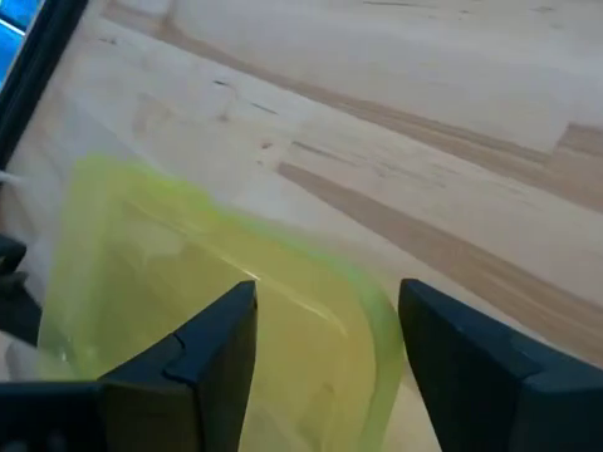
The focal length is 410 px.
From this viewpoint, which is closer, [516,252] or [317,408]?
[516,252]

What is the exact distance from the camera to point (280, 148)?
0.225 m

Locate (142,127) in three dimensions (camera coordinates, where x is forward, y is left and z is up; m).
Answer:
(0.319, 0.126, 0.078)

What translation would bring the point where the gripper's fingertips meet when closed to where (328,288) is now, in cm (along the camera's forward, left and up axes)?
(7.5, -0.3, -0.9)

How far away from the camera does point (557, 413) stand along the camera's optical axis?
0.052 m

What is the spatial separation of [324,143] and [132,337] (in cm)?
17.3

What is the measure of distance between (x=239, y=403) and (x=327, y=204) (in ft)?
0.412

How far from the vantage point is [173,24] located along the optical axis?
0.332 metres

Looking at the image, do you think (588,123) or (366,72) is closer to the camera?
(588,123)

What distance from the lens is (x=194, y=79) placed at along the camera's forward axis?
294 millimetres

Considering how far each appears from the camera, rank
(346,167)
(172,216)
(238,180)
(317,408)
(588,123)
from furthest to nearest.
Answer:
(172,216) → (238,180) → (346,167) → (317,408) → (588,123)

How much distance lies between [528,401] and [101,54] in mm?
461

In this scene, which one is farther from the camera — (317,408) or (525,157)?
(317,408)

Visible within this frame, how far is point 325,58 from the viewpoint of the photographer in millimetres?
223

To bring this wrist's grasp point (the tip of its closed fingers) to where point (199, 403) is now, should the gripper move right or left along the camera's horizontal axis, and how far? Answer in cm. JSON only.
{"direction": "left", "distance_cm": 2.4}

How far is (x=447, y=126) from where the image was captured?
0.172 m

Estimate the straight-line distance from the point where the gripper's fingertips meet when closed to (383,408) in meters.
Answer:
0.074

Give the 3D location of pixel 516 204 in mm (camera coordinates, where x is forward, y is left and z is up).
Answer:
(148, -79, 8)

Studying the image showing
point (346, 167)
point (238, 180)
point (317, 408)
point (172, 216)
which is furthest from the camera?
point (172, 216)

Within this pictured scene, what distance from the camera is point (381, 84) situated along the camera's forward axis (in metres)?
0.197

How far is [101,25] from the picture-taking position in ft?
1.384

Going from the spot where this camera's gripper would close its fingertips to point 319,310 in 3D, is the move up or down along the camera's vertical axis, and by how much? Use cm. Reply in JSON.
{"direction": "down", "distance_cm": 2.0}

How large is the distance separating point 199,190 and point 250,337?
180 millimetres

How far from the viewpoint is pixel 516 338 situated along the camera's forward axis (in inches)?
2.81

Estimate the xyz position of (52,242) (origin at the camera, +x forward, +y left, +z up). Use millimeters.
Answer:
(359, 224, -15)
